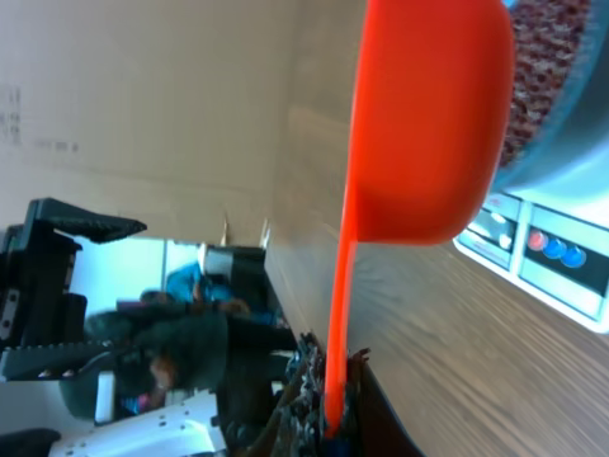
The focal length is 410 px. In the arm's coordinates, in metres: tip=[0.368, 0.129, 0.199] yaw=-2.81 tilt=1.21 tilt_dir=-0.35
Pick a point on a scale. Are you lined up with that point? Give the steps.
Scale: pixel (563, 232)
Going straight down, the gripper lands: right of the picture
Gap right in the picture: about -0.077 m
Gap up in the picture: about 0.064 m
Picture right, in the arm's axes = (cos(yaw), sin(yaw)) = (cos(-2.81), sin(-2.81)) = (-0.946, -0.326)
Picture up, in the arm's axes = (-sin(yaw), cos(yaw)) = (0.326, -0.946)
Move = gap right * picture right + gap up * picture up = -0.077 * (-0.946, -0.326) + 0.064 * (0.326, -0.946) = (0.094, -0.035) m
New position = tip + move = (0.368, 0.129) + (0.094, -0.035) = (0.462, 0.094) m
Distance to move = sqrt(0.094^2 + (-0.035)^2) = 0.100 m
Lined up (within 0.02 m)? 0.100 >= 0.02, so no
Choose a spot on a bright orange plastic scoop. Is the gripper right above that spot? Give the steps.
Bright orange plastic scoop: pixel (437, 56)
Going straight down, the gripper lands: right of the picture
Gap right in the picture: about 0.027 m, after correcting for the viewing angle (in raw pixels, the point is left of the landing spot)
Gap up in the picture: about 0.069 m
Picture right, in the arm's axes = (cos(yaw), sin(yaw)) = (cos(-2.81), sin(-2.81)) = (-0.946, -0.326)
Picture up, in the arm's axes = (-sin(yaw), cos(yaw)) = (0.326, -0.946)
Move = gap right * picture right + gap up * picture up = 0.027 * (-0.946, -0.326) + 0.069 * (0.326, -0.946) = (-0.003, -0.074) m
New position = tip + move = (0.368, 0.129) + (-0.003, -0.074) = (0.365, 0.055) m
Distance to move = sqrt((-0.003)^2 + (-0.074)^2) = 0.074 m
Lined up (within 0.02 m)? 0.074 >= 0.02, so no
